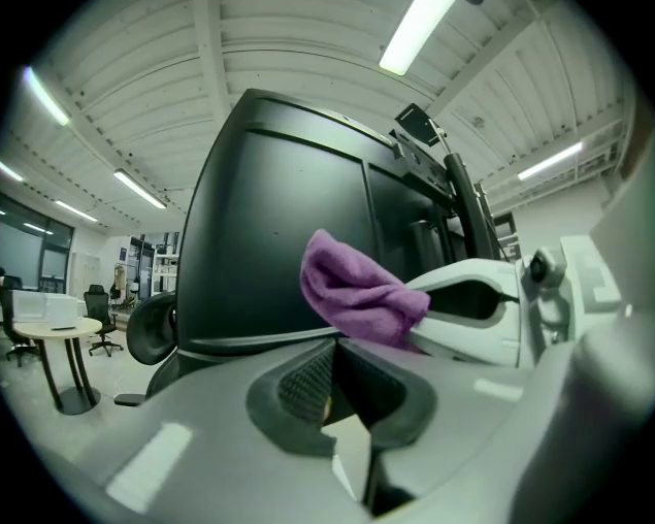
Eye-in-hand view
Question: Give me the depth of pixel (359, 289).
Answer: 0.112 m.

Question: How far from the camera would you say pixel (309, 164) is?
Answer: 0.243 m.

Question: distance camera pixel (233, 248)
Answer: 0.174 m.

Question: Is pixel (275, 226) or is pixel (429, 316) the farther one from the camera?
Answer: Pixel (275, 226).

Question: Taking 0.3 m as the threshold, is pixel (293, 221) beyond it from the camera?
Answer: No.

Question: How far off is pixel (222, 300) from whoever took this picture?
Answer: 0.158 m.

